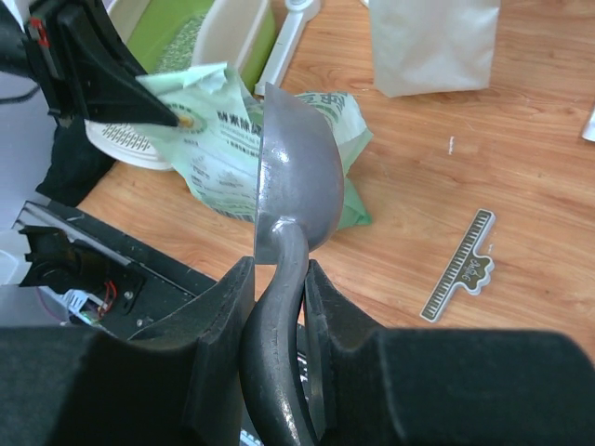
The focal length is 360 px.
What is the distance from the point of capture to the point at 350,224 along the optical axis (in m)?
0.479

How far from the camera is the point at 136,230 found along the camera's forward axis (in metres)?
0.642

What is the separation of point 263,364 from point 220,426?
17 mm

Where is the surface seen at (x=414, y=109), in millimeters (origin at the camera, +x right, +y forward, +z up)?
(168, 506, 157)

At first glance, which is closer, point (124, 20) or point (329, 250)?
point (329, 250)

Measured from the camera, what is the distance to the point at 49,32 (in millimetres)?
258

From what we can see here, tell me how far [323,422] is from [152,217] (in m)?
0.621

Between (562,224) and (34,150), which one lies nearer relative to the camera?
(562,224)

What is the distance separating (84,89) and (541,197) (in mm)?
489

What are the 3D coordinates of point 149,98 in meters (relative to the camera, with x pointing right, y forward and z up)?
(-0.132, 0.326, 0.111)

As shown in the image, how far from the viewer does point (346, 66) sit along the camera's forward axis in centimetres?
56.8

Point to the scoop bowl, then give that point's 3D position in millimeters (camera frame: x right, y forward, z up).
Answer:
(296, 177), at (1, 149, 18)

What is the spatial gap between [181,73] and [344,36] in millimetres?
373

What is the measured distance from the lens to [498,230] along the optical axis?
16.75 inches

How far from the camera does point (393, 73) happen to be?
431 mm

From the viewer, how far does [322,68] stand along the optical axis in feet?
1.916

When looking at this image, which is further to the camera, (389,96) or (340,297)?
(389,96)

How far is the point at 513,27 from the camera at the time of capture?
1.586 ft
